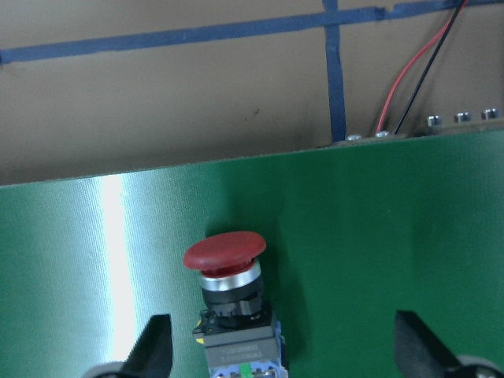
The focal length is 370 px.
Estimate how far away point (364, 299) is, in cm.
19.2
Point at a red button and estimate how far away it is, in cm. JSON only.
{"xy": [226, 253], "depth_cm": 17.0}
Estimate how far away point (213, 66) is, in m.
0.253
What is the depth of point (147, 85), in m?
0.256
